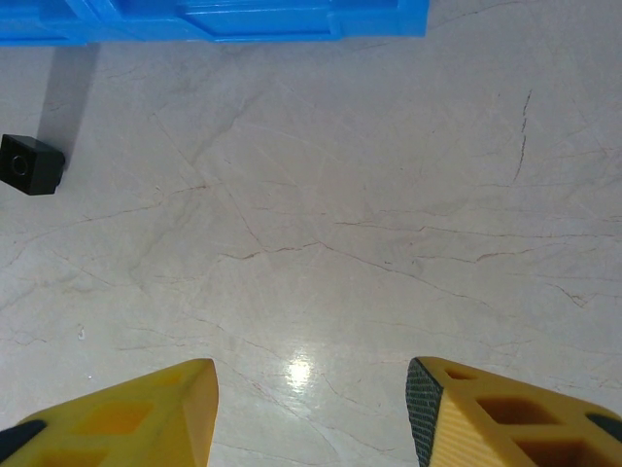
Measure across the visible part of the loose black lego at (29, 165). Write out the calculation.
True span ~ 3.7 cm
Edges: (22, 191), (37, 139)
Apparent span = sqrt((37 - 22)**2 + (191 - 139)**2) = 54 px
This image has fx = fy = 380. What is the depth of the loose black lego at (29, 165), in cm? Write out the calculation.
Depth = focal length * true span / apparent span = 380 * 3.7 / 54 = 26.0 cm
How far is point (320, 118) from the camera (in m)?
0.221
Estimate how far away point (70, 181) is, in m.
0.273
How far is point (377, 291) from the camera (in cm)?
22.9
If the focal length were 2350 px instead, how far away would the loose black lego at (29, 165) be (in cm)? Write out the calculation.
Depth = focal length * true span / apparent span = 2350 * 3.7 / 54 = 161.0 cm
